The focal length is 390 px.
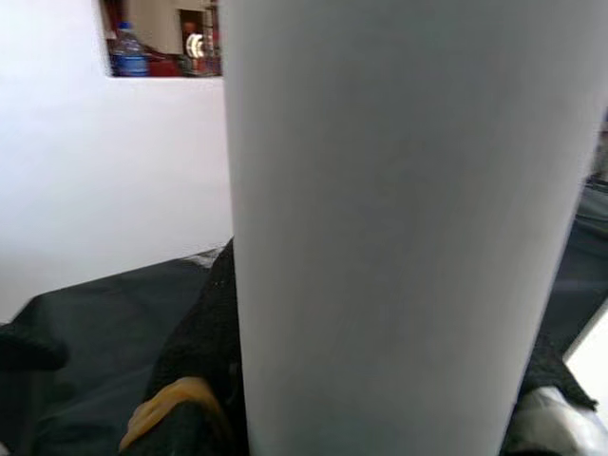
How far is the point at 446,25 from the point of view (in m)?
0.039

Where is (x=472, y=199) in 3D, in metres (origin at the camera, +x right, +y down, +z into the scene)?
(0.020, -0.003, 0.046)

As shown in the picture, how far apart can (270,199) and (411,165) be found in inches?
0.73

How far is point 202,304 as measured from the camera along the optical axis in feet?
0.219

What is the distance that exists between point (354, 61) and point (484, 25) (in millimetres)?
13

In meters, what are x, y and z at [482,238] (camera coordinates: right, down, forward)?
(0.022, 0.002, 0.048)

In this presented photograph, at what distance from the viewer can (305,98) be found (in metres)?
0.044

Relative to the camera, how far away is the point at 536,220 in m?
0.049

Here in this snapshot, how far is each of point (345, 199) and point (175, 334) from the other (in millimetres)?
39

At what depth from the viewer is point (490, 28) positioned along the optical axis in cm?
3.9

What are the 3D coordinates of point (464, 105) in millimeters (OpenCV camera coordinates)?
(17, -13, 42)

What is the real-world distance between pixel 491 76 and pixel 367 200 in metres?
0.019

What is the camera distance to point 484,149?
4.4 centimetres

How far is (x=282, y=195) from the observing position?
0.050 metres

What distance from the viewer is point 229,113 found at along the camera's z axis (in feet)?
0.174

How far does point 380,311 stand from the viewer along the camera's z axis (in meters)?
0.051
